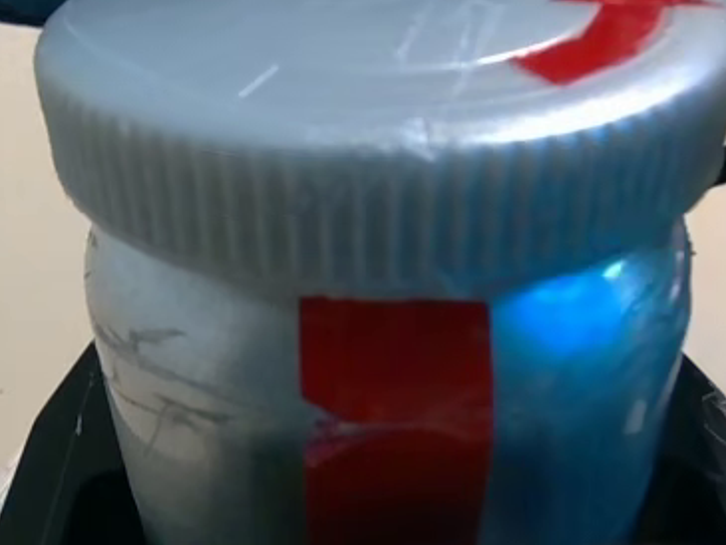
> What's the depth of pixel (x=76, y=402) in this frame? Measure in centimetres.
8.6 cm
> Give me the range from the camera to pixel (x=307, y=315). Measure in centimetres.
5.9 cm
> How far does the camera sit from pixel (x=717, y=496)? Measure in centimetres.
7.7 cm
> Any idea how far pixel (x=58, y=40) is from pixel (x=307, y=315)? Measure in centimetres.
3.4 cm
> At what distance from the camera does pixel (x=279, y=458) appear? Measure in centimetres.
6.4 cm
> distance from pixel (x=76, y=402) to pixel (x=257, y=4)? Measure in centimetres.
4.8 cm
